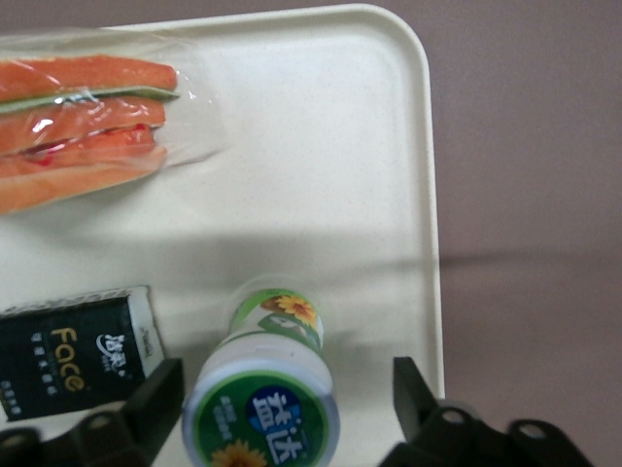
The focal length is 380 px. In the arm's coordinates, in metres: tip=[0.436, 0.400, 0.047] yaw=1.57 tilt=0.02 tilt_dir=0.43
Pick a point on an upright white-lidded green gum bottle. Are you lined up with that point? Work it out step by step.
Upright white-lidded green gum bottle: at (264, 399)
Spot straight below the gripper: (291, 362)
Error right in the picture ~ -0.007 m
Error up in the picture ~ 0.004 m
Picture right, in the arm's axes = (cos(yaw), sin(yaw)) = (cos(1.57), sin(1.57)) = (0.001, 1.000)
Picture up, in the arm's axes = (-sin(yaw), cos(yaw)) = (-1.000, 0.001)
Move = error right * picture right + error up * picture up = -0.007 * (0.001, 1.000) + 0.004 * (-1.000, 0.001) = (-0.004, -0.007) m
Goal = tip + move = (0.436, 0.400) + (-0.004, -0.007) = (0.432, 0.393) m
Distance to move = sqrt((-0.004)**2 + (-0.007)**2) = 0.008 m
Lined up (within 0.02 m)? 0.008 < 0.02, so yes
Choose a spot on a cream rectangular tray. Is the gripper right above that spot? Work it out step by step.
Cream rectangular tray: at (321, 175)
Spot straight below the gripper: (291, 362)
Error right in the picture ~ 0.014 m
Error up in the picture ~ 0.077 m
Picture right, in the arm's axes = (cos(yaw), sin(yaw)) = (cos(1.57), sin(1.57)) = (0.001, 1.000)
Picture up, in the arm's axes = (-sin(yaw), cos(yaw)) = (-1.000, 0.001)
Move = error right * picture right + error up * picture up = 0.014 * (0.001, 1.000) + 0.077 * (-1.000, 0.001) = (-0.077, 0.014) m
Goal = tip + move = (0.436, 0.400) + (-0.077, 0.014) = (0.359, 0.414) m
Distance to move = sqrt((-0.077)**2 + 0.014**2) = 0.078 m
Lined up (within 0.02 m)? 0.078 >= 0.02, so no
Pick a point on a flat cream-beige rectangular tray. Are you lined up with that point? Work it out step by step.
Flat cream-beige rectangular tray: at (389, 117)
Spot straight below the gripper: (291, 362)
Error right in the picture ~ 0.049 m
Error up in the picture ~ 0.105 m
Picture right, in the arm's axes = (cos(yaw), sin(yaw)) = (cos(1.57), sin(1.57)) = (0.001, 1.000)
Picture up, in the arm's axes = (-sin(yaw), cos(yaw)) = (-1.000, 0.001)
Move = error right * picture right + error up * picture up = 0.049 * (0.001, 1.000) + 0.105 * (-1.000, 0.001) = (-0.105, 0.049) m
Goal = tip + move = (0.436, 0.400) + (-0.105, 0.049) = (0.331, 0.449) m
Distance to move = sqrt((-0.105)**2 + 0.049**2) = 0.116 m
Lined up (within 0.02 m)? 0.116 >= 0.02, so no
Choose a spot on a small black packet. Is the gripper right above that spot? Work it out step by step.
Small black packet: at (73, 350)
Spot straight below the gripper: (291, 362)
Error right in the picture ~ -0.104 m
Error up in the picture ~ -0.002 m
Picture right, in the arm's axes = (cos(yaw), sin(yaw)) = (cos(1.57), sin(1.57)) = (0.001, 1.000)
Picture up, in the arm's axes = (-sin(yaw), cos(yaw)) = (-1.000, 0.001)
Move = error right * picture right + error up * picture up = -0.104 * (0.001, 1.000) + (-0.002) * (-1.000, 0.001) = (0.002, -0.104) m
Goal = tip + move = (0.436, 0.400) + (0.002, -0.104) = (0.438, 0.296) m
Distance to move = sqrt(0.002**2 + (-0.104)**2) = 0.104 m
Lined up (within 0.02 m)? 0.104 >= 0.02, so no
